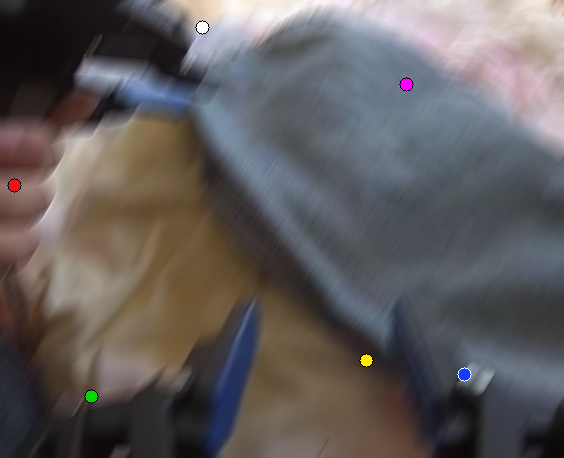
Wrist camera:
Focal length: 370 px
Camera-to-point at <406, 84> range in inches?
10.5
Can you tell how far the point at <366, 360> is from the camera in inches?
6.0
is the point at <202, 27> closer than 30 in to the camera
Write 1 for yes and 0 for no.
1
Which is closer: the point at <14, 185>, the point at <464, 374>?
point at <464, 374>
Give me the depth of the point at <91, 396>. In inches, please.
6.6
